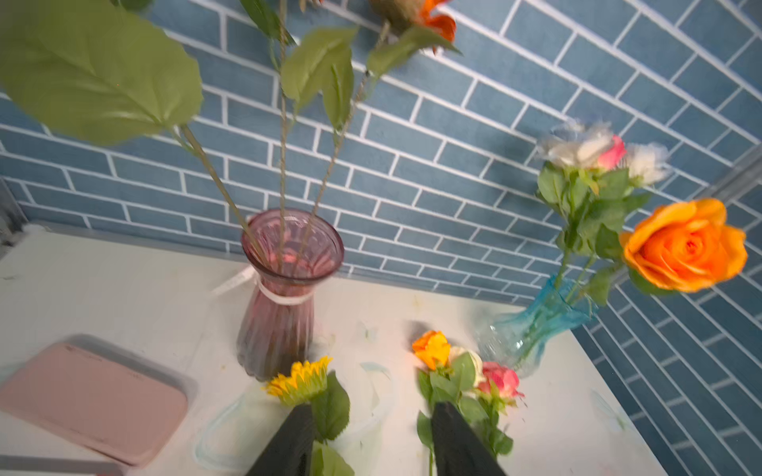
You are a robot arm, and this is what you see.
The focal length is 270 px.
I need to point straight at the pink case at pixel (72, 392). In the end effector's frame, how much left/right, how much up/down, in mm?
318 to the left, 160 down
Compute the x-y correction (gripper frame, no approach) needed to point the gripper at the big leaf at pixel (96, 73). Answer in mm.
142 to the left, 104 up
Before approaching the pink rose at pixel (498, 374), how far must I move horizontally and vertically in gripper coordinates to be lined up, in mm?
218 to the right, 291 down
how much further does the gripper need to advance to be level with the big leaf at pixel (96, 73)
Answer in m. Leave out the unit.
0.100
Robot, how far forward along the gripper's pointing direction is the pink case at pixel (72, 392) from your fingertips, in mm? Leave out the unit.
128
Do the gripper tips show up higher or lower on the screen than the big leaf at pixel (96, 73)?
lower
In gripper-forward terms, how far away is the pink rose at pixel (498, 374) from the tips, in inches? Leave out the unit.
10.3
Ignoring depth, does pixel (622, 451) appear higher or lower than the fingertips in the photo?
lower
